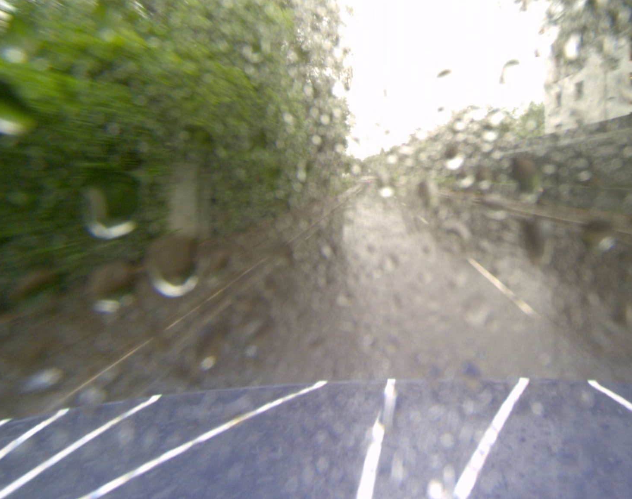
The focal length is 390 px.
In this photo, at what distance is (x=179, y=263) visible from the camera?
8.25 meters

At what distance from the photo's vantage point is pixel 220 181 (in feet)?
32.3

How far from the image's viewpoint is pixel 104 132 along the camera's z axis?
5936 mm

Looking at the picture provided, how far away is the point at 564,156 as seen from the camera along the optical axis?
14093 mm

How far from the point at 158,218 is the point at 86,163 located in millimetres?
2121

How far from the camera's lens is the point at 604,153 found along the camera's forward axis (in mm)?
11353

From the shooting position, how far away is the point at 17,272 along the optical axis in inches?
199

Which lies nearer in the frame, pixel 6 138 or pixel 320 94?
pixel 6 138

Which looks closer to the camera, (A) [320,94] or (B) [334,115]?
(A) [320,94]

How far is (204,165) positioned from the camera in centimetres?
990

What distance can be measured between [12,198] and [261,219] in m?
8.43

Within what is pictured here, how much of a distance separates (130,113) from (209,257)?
3.33m

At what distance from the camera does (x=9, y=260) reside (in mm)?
4927

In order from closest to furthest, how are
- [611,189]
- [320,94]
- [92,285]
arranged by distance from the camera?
[92,285], [611,189], [320,94]

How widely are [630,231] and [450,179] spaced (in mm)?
33736

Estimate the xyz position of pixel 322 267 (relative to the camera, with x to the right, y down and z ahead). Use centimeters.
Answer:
(21, 31, 779)

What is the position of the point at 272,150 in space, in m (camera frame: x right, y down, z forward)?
(-1.49, -3.69, 14.66)

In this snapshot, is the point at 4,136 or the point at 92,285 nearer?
the point at 4,136

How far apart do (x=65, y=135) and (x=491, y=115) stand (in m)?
43.7

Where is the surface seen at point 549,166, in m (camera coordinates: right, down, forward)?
(10.36, -3.57, 15.49)

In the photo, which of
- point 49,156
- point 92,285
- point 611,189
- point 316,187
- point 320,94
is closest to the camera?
point 49,156

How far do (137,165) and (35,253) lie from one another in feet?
6.56

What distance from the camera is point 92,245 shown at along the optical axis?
239 inches
